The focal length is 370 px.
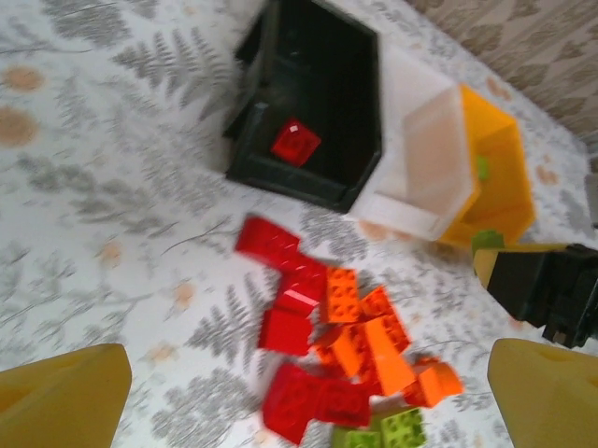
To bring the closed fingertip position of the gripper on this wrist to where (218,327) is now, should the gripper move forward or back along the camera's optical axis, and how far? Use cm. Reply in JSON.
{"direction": "forward", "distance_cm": 18.1}

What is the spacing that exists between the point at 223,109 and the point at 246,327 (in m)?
0.193

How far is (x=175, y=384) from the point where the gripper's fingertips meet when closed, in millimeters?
194

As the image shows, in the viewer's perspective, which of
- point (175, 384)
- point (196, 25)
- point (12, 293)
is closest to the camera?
point (12, 293)

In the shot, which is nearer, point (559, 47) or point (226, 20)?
point (226, 20)

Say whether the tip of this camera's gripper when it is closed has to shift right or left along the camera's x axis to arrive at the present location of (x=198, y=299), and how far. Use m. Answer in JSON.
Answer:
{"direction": "left", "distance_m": 0.080}

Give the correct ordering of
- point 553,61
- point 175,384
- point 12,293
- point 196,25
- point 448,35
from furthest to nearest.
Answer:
point 553,61 → point 448,35 → point 196,25 → point 175,384 → point 12,293

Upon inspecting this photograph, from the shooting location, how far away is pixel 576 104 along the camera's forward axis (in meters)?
0.735

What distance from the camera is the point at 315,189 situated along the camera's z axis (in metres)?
0.313

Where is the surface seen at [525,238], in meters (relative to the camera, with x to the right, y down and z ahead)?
(0.343, 0.021, 0.554)

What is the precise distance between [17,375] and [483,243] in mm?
355

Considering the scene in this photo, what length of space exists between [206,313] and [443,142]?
309mm

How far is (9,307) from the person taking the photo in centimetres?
21.4

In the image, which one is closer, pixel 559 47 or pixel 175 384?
pixel 175 384

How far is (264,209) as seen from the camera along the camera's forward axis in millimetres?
325

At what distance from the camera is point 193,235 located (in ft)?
0.933

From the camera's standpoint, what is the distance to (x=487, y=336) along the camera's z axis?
44.2 centimetres

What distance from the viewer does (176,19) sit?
331mm

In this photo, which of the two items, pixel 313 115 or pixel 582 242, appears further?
pixel 582 242

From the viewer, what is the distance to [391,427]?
309 mm

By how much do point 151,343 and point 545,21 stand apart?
2.374ft

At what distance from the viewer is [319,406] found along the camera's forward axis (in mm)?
275

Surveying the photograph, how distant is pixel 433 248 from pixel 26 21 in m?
0.433

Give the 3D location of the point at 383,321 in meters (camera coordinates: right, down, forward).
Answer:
(0.076, 0.091, 0.339)

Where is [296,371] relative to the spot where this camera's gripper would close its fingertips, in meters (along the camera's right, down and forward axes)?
(-0.006, 0.077, 0.181)

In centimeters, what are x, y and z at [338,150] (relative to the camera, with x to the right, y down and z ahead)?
(3.6, -7.3, 36.1)
